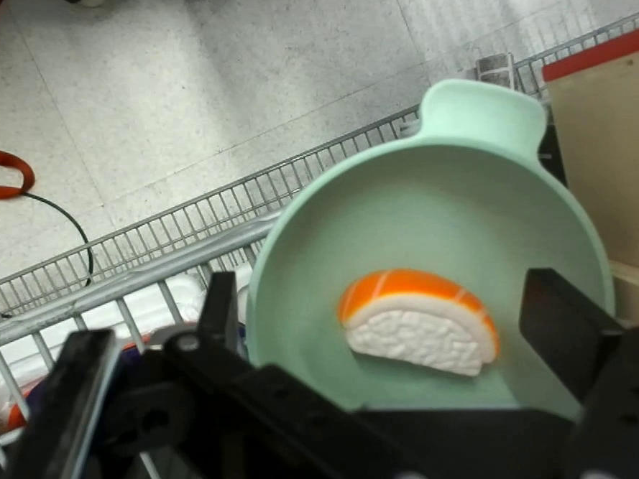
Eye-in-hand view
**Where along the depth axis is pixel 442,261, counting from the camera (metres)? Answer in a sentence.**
The camera sees pixel 442,261 at a depth of 0.194 metres.

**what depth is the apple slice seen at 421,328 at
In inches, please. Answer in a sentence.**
Seen from the camera, the apple slice seen at 421,328 lies at a depth of 7.7 inches.

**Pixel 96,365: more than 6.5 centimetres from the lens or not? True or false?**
true

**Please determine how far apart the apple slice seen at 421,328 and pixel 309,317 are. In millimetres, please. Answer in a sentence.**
In the real scene, the apple slice seen at 421,328 and pixel 309,317 are separated by 42 millimetres, point to point.

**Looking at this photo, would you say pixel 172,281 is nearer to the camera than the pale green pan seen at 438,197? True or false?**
false

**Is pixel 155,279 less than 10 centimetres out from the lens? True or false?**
false

